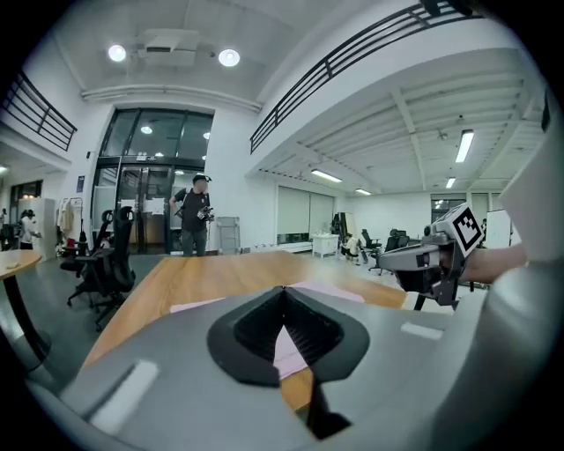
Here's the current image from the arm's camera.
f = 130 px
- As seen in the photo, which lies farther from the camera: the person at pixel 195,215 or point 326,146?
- Point 326,146.
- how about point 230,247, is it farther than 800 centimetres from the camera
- Nope.
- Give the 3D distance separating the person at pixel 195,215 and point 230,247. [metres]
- 2.015 metres.
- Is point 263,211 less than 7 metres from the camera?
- Yep.
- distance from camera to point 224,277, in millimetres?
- 597 millimetres.
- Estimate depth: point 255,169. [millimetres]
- 3376 millimetres.
